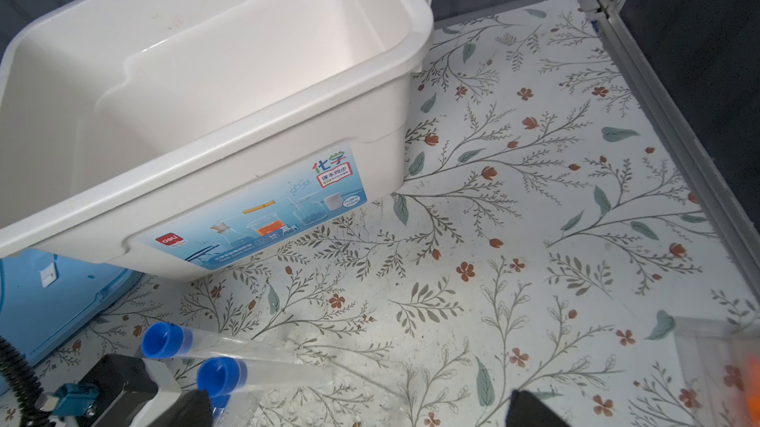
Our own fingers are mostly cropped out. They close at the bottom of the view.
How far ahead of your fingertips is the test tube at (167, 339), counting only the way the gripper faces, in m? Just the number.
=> 0.049
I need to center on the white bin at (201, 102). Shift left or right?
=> left
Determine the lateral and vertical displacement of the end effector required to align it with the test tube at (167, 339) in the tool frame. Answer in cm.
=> left 9.0, then down 2.1
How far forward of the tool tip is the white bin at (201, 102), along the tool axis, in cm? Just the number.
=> 34.3
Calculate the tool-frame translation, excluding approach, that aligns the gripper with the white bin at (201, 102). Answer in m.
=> left 0.189, then up 0.052
